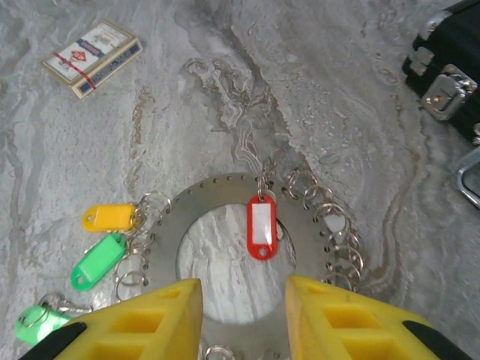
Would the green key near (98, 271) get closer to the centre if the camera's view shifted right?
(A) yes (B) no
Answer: B
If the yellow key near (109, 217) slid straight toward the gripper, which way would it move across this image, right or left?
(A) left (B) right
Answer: B
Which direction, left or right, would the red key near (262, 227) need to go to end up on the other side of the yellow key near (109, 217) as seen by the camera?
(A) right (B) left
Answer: B
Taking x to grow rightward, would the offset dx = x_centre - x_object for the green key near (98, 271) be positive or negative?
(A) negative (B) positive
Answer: B
